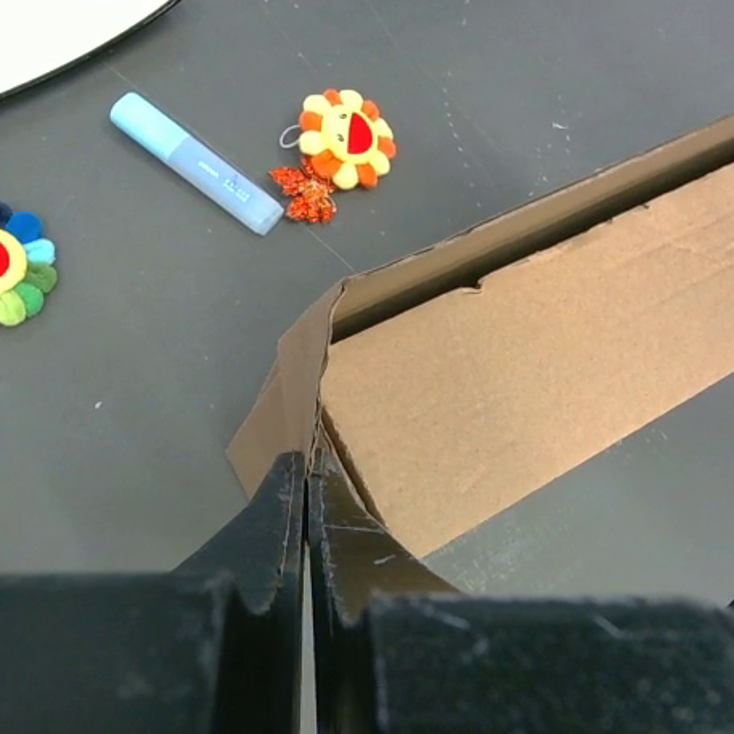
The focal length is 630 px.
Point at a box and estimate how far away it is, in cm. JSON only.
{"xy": [622, 313], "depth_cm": 18.0}
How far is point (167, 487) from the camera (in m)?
0.328
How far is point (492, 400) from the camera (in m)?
0.165
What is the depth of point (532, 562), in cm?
35.2
